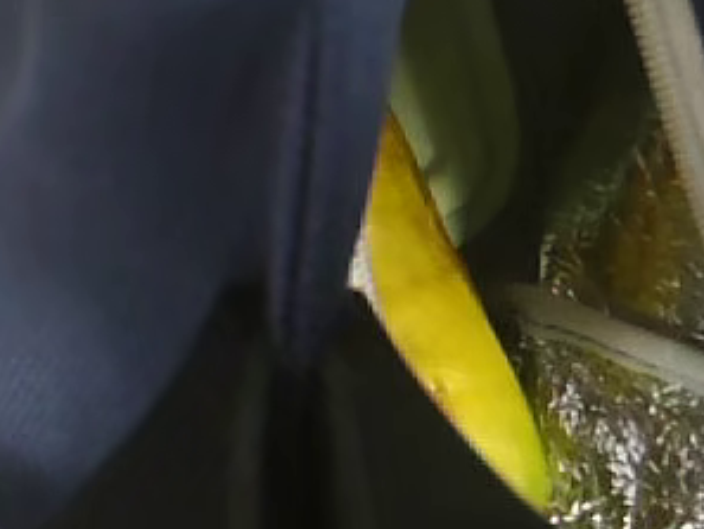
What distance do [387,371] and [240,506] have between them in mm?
24

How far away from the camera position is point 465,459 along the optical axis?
89 mm

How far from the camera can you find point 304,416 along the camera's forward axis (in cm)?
10.5

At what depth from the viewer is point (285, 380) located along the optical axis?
112 millimetres

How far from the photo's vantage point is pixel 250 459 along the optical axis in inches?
3.41

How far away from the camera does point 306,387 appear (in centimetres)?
10.4

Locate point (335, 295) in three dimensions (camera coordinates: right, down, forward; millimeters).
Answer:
(-2, 3, 110)

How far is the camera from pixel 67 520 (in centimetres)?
7.6

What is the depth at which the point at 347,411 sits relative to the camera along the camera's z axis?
9.4 centimetres

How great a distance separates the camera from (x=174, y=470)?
83mm

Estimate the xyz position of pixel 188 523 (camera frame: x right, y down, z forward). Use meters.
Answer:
(-0.011, 0.016, 0.077)

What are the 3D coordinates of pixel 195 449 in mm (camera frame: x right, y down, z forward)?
(-11, 13, 86)

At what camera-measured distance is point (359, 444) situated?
0.293 ft
